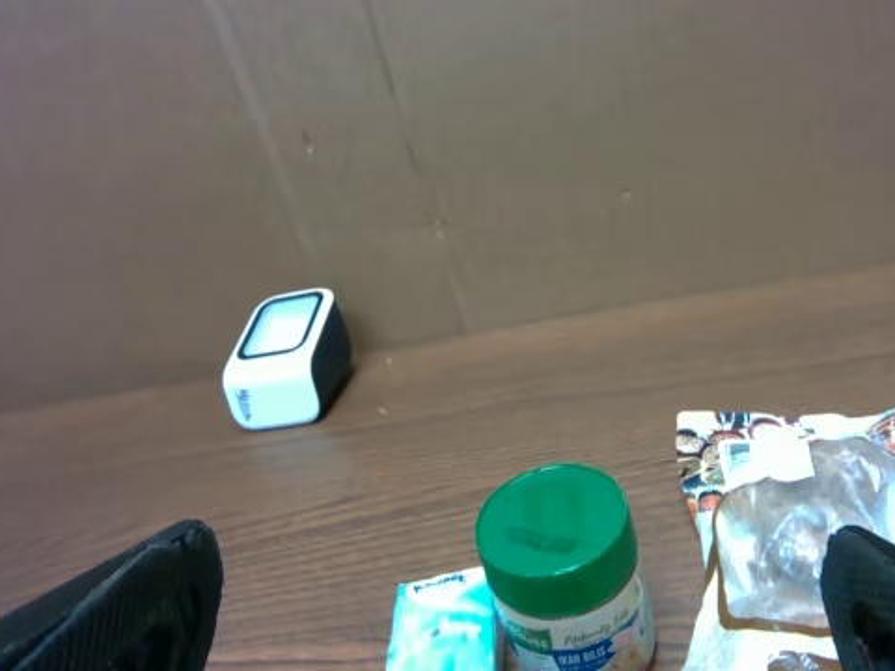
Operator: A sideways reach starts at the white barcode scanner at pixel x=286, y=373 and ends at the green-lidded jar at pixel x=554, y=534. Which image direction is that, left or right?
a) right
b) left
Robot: a) right
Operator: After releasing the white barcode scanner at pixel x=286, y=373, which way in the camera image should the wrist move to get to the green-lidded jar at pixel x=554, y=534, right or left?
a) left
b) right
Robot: b) right
